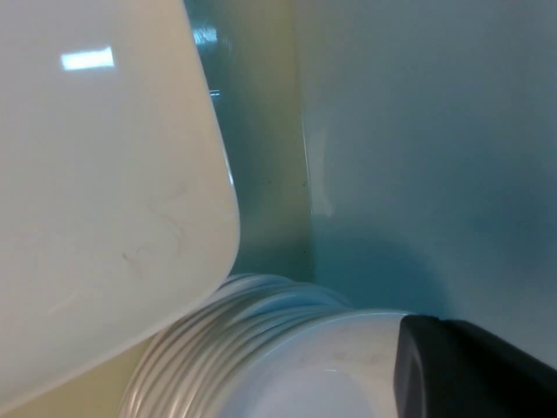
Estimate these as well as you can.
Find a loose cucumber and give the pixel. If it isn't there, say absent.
absent

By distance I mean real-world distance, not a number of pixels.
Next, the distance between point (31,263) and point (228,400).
Somewhere around 8.3 cm.

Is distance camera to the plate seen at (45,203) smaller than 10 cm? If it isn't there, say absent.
nope

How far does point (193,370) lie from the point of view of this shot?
18.2 cm or so.

